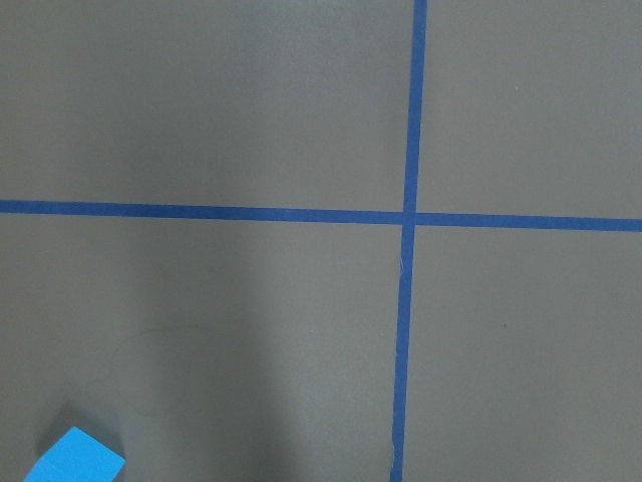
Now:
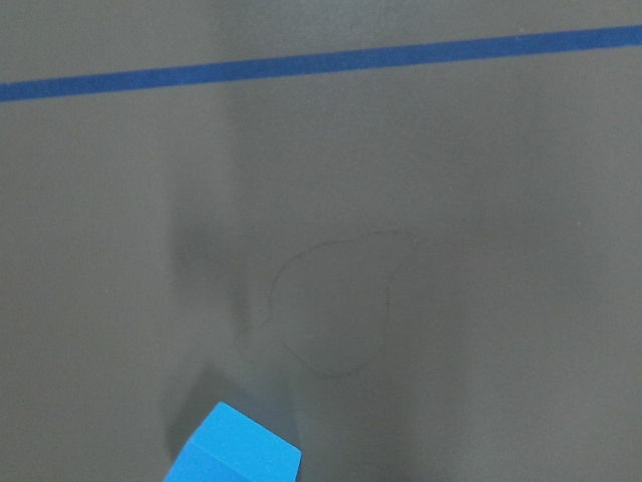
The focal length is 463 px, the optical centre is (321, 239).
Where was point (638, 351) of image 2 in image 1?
[340, 411]
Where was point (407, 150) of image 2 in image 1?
[209, 275]
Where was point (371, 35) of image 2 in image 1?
[191, 198]
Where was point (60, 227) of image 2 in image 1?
out of view
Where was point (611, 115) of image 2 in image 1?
[338, 267]
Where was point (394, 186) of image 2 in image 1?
[198, 297]
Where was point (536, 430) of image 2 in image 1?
[274, 454]
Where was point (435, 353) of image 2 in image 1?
[216, 404]
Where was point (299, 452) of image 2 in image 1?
[123, 460]
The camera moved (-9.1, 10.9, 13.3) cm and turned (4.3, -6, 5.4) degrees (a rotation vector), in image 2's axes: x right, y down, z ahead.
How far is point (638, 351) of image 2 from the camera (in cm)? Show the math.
Match in image 1: (340, 411)
Lens distortion: small
Without the rotation = (340, 411) rotated by (-4.3, 6, -5.4) degrees = (409, 449)
Parallax in x = 409 - 638 = -229 px
Pixels from centre = 409 - 321 = 88 px
Depth = (focal length * move right - pixels from centre * move ahead) / parallax = (463 * (-9.1) - 88 * 13.3) / (-229) = (-4213.3 - 1170.4) / (-229) = -5383.7 / (-229) = 23.5 cm
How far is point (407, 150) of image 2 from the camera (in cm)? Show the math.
Match in image 1: (209, 275)
Lens distortion: small
Without the rotation = (209, 275) rotated by (-4.3, 6, -5.4) degrees = (264, 317)
Parallax in y = 317 - 150 = 167 px
Pixels from centre = 317 - 239 = 78 px
Depth = (focal length * move down - pixels from centre * move ahead) / parallax = (463 * 10.9 - 78 * 13.3) / 167 = (5046.7 - 1037.4) / 167 = 4009.3 / 167 = 24.0 cm
